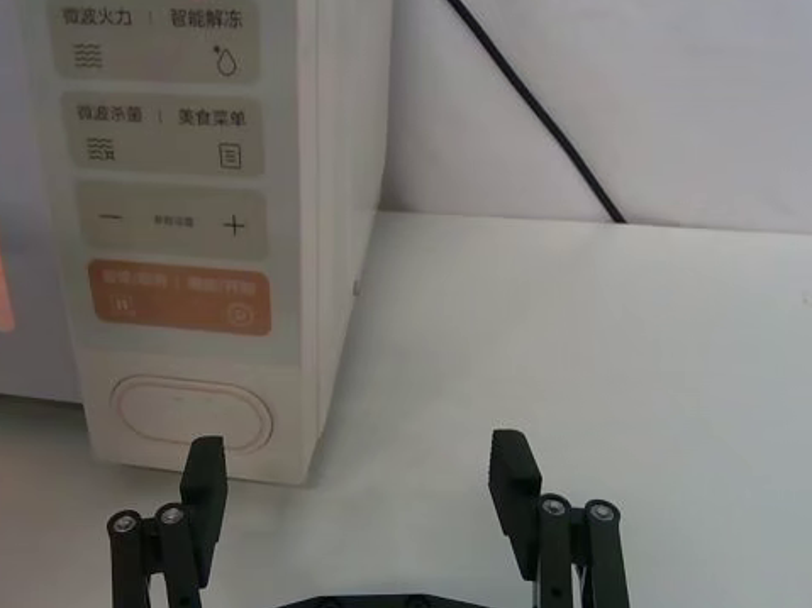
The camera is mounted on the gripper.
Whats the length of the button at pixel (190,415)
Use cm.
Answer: Approx. 5.7 centimetres.
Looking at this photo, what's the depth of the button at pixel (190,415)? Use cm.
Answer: Approx. 23.0 centimetres.
